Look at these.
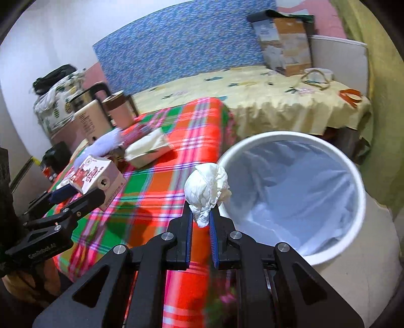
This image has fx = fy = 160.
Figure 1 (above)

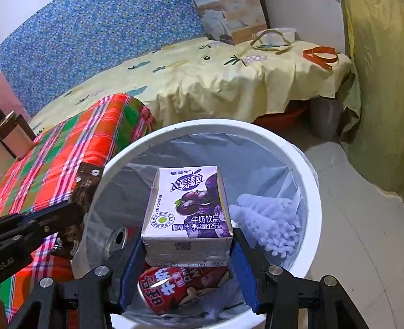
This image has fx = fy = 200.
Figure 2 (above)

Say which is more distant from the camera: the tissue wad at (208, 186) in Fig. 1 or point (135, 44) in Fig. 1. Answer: Point (135, 44) in Fig. 1, by depth.
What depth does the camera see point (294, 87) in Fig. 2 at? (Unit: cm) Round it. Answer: About 60 cm from the camera.
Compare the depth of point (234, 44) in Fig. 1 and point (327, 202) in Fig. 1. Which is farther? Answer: Point (234, 44) in Fig. 1 is farther.
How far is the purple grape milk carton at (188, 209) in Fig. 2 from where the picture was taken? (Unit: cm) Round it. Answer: I'd estimate 11 cm.
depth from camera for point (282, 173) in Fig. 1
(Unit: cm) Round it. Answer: 29 cm or so.
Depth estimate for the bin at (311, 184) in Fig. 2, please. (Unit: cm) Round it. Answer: I'd say 14 cm.
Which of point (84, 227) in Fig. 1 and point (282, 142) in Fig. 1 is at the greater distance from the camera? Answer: Farther: point (282, 142) in Fig. 1
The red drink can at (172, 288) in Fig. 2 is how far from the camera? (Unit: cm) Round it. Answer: 14 cm, roughly.
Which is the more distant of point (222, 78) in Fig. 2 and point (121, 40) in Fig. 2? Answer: Point (121, 40) in Fig. 2 is the farther one.
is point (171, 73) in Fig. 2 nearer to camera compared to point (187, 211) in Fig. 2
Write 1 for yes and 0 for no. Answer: 0
